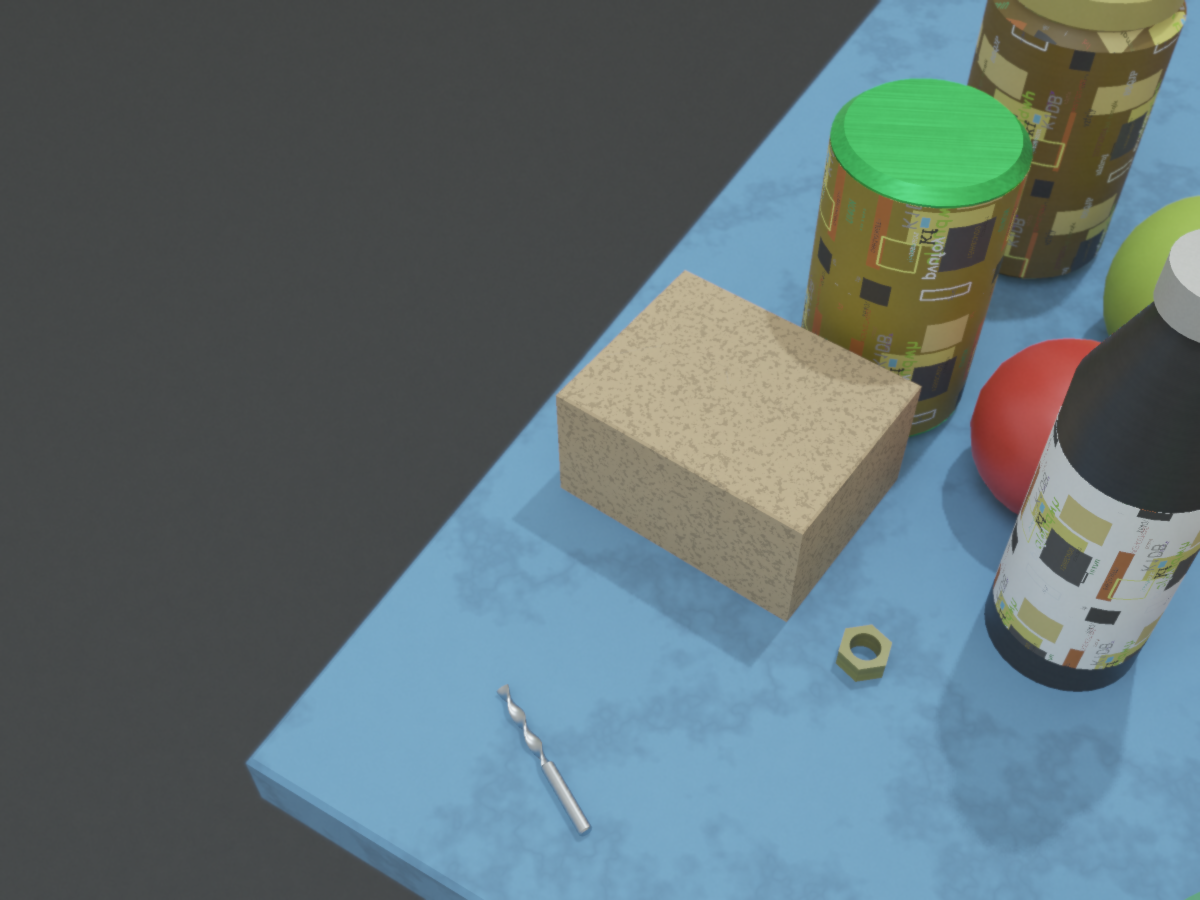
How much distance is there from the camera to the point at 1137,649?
1.417ft

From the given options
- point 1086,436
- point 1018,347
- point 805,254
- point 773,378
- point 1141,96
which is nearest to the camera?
point 1086,436

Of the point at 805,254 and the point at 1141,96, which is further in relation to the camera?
the point at 805,254

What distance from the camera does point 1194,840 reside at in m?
0.411

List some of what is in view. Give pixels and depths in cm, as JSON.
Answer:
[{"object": "nut", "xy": [865, 640], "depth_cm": 45.2}]

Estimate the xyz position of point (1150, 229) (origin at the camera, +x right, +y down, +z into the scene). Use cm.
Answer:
(20.4, -8.2, 49.6)

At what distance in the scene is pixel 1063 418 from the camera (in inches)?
14.97

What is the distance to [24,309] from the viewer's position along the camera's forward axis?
1.657 metres

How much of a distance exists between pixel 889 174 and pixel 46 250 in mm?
1540

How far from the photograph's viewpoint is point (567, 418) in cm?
46.4

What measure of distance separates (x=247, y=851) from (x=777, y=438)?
3.045 feet

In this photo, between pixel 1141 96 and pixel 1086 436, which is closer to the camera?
pixel 1086 436

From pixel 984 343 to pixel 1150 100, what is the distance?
11.0 centimetres

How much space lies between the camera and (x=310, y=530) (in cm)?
143.7

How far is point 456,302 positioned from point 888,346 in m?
1.227

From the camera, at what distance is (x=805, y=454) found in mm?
441

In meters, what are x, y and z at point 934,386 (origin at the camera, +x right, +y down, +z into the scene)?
(0.122, -0.023, 0.489)

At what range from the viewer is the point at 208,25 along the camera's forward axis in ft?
6.716
